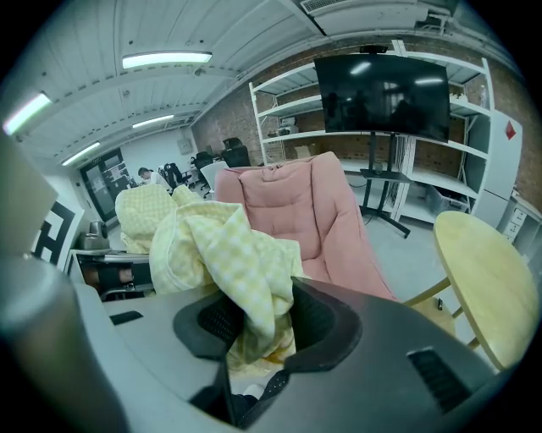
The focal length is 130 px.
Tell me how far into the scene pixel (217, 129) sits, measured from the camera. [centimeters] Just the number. 350.5
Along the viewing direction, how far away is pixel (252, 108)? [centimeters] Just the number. 240.4
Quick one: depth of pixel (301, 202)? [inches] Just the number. 24.8
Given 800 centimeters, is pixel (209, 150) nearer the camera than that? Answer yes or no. yes
